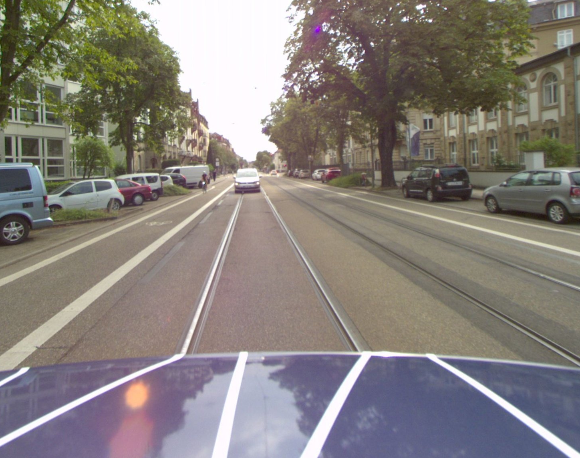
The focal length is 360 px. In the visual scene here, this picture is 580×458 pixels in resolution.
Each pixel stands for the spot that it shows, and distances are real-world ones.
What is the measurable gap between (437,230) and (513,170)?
15.3 metres

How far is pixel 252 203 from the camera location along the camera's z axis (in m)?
17.7

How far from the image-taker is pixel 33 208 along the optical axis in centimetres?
815

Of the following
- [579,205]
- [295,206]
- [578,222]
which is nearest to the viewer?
[579,205]

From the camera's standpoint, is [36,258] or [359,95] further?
[359,95]

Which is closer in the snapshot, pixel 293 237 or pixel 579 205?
pixel 293 237

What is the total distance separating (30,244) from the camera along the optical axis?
869 cm

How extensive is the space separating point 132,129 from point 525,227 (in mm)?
21861

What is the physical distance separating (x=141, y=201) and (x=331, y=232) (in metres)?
11.5

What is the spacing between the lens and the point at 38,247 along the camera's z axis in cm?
834

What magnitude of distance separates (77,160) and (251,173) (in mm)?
15556

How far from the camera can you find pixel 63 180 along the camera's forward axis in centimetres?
2372

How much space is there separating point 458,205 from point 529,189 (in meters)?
4.75

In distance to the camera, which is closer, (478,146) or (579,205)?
(579,205)

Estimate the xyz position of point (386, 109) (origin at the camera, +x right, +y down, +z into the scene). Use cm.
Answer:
(553, -706, 2141)

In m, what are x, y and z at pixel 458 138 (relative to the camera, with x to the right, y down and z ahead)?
(14.97, -8.38, 34.33)

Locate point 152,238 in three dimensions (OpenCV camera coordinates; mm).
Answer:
(-3608, 255, 9229)

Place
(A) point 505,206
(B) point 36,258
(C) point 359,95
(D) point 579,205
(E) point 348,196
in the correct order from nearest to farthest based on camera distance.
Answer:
(B) point 36,258 < (D) point 579,205 < (A) point 505,206 < (E) point 348,196 < (C) point 359,95

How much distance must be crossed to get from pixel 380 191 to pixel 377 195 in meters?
1.07

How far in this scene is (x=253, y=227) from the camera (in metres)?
10.6

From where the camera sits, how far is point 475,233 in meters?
9.45

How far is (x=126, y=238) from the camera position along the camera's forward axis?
9273 mm

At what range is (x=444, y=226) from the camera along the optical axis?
34.3 feet
